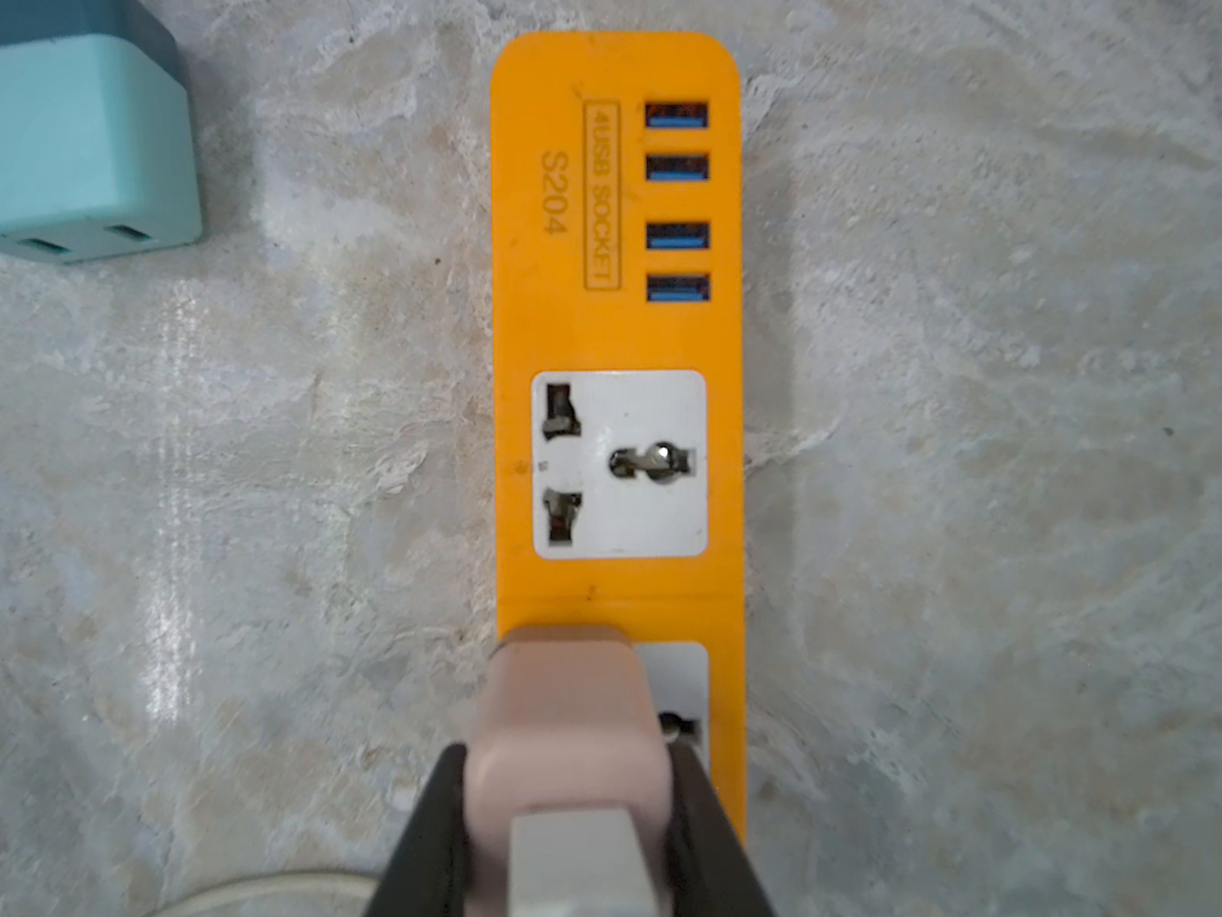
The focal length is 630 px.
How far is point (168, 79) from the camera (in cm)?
13.7
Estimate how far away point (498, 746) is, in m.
0.078
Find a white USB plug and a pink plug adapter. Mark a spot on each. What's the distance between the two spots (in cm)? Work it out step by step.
White USB plug: at (577, 889), depth ~ 6.4 cm
Pink plug adapter: at (557, 733), depth ~ 7.9 cm
Difference across the image ~ 0.9 cm
Depth difference = 7.9 - 6.4 = 1.5 cm
Total distance = sqrt(difference across the image**2 + depth difference**2) = sqrt(0.9**2 + 1.5**2) = 1.7 cm
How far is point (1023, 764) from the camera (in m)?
0.157
